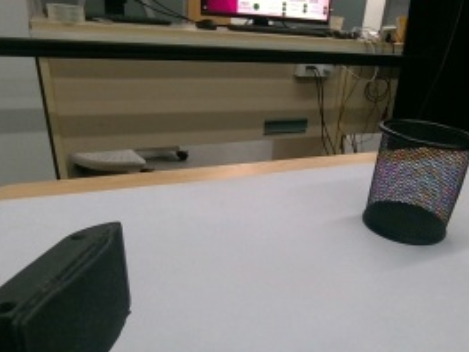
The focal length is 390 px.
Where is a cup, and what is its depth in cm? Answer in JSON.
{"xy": [425, 150], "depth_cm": 32.1}
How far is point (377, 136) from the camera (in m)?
1.924
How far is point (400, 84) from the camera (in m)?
1.542
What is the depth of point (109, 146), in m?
1.424
